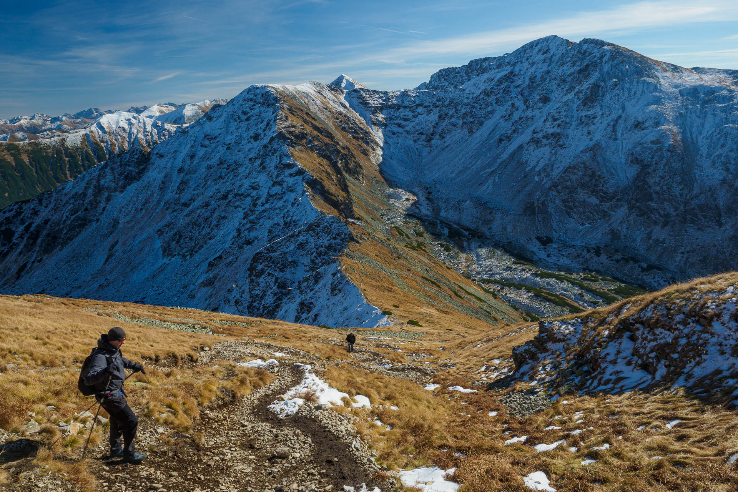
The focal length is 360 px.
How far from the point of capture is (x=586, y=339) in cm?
2125

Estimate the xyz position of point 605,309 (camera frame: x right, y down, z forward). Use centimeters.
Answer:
(1498, 400, 2283)

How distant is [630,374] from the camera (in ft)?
55.0

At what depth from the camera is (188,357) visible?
1992 cm

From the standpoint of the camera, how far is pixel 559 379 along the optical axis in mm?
19547

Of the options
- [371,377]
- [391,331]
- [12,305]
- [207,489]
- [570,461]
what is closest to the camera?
[207,489]

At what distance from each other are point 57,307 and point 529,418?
3965 centimetres

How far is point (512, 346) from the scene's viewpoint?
91.5 feet

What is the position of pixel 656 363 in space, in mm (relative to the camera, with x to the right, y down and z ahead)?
(12747, 5203, 16000)

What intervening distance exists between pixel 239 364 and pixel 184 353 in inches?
121

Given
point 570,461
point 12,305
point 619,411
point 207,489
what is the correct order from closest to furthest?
1. point 207,489
2. point 570,461
3. point 619,411
4. point 12,305

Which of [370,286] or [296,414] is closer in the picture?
[296,414]

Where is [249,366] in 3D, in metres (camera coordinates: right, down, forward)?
(-6.56, 6.64, 19.84)

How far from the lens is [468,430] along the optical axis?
1504 cm

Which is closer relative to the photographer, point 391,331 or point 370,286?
point 391,331

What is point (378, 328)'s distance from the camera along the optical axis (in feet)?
176

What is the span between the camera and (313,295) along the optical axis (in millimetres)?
73938

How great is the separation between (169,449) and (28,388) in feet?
15.4

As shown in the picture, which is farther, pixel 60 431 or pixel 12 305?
pixel 12 305

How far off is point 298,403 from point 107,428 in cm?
684

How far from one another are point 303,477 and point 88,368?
6552 millimetres

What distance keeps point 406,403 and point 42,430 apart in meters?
14.0

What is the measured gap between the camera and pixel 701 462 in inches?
367
